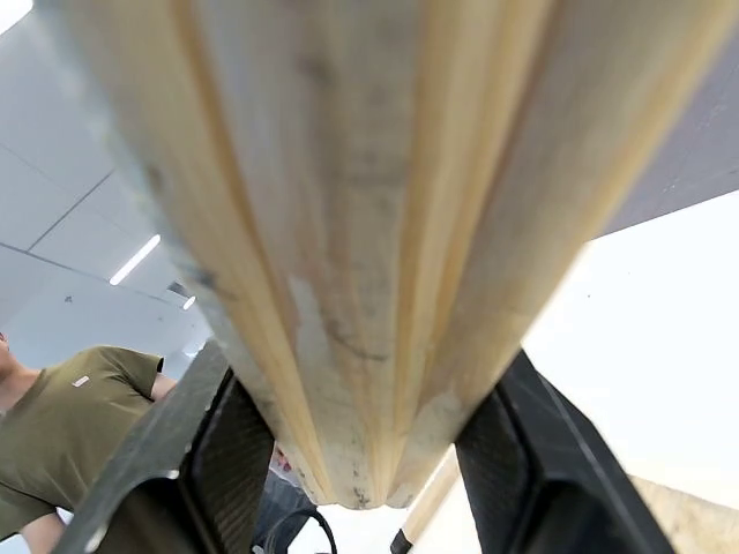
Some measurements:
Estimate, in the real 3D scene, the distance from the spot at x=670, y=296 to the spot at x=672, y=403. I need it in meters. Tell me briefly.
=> Close to 0.120 m.
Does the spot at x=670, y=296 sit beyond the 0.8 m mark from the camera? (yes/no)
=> no
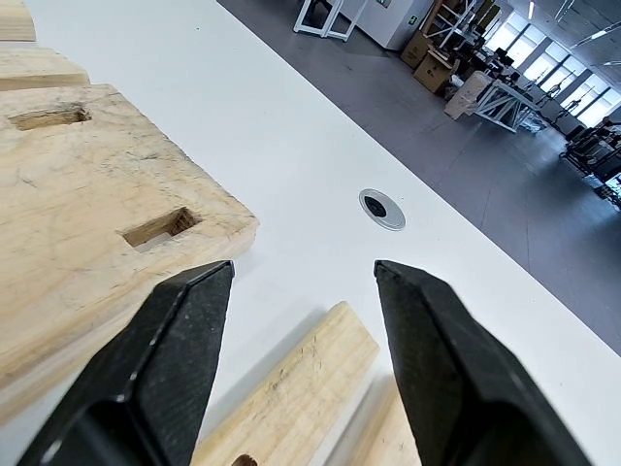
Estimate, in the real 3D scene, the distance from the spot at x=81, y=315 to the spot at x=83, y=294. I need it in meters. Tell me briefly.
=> Close to 0.009 m.
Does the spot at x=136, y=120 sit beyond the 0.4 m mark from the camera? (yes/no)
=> no
